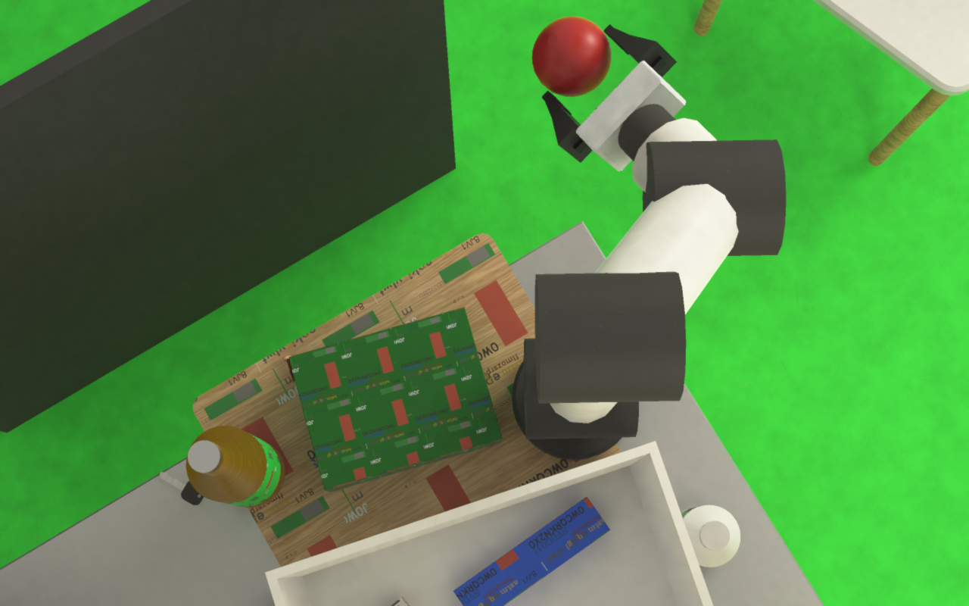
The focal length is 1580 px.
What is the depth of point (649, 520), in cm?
173.5
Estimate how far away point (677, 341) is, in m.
1.233
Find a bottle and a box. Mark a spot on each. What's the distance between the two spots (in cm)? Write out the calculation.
Bottle: at (235, 467), depth ≈ 153.2 cm
Box: at (534, 557), depth ≈ 170.7 cm
Gap across the image ≈ 31.8 cm
Depth gap = 170.7 − 153.2 = 17.5 cm
Straight-line distance = √(gap across the image² + depth gap²) = √(31.8² + 17.5²) = 36.3 cm
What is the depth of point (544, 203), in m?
2.735
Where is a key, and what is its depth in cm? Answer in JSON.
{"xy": [185, 489], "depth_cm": 175.4}
